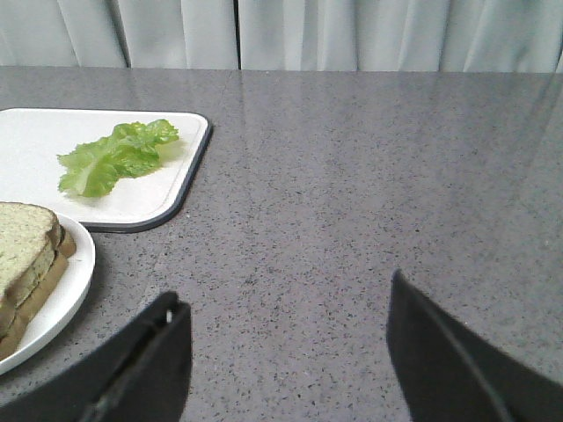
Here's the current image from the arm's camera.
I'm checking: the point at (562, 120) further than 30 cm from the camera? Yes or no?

yes

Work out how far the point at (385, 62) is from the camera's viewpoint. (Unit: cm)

approx. 73.0 cm

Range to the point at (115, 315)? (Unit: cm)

approx. 33.5 cm

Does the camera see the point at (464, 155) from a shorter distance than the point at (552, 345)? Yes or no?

no

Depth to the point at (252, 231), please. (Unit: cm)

approx. 41.2 cm

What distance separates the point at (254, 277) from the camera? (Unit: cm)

approx. 36.5 cm

